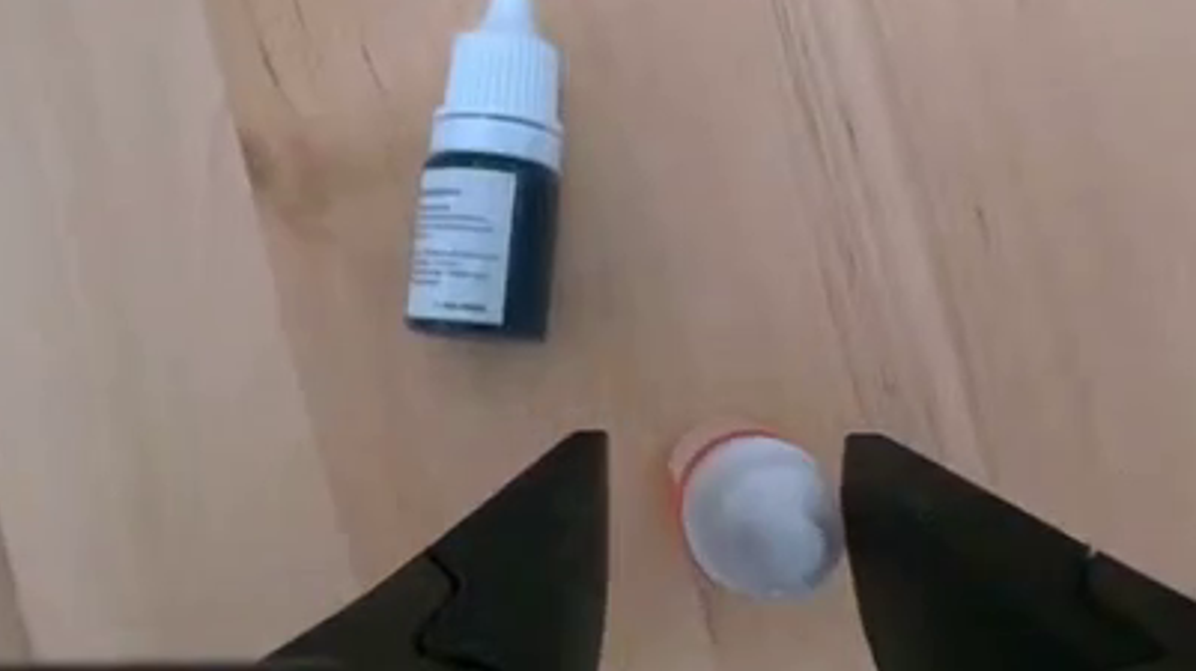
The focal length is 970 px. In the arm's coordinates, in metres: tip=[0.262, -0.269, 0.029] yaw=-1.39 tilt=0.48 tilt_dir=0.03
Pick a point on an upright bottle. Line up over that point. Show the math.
Upright bottle: at (747, 511)
Going straight down, the gripper lands at: (732, 484)
Gap right in the picture ~ 0.001 m
Gap up in the picture ~ -0.002 m
Picture right, in the arm's axes = (cos(yaw), sin(yaw)) = (cos(-1.39), sin(-1.39)) = (0.180, -0.984)
Picture up, in the arm's axes = (-sin(yaw), cos(yaw)) = (0.984, 0.180)
Move = gap right * picture right + gap up * picture up = 0.001 * (0.180, -0.984) + (-0.002) * (0.984, 0.180) = (-0.002, -0.001) m
New position = tip + move = (0.262, -0.269) + (-0.002, -0.001) = (0.260, -0.270) m
Length of the move = sqrt((-0.002)**2 + (-0.001)**2) = 0.002 m
Lined up already (within 0.02 m)? 0.002 < 0.02, so yes
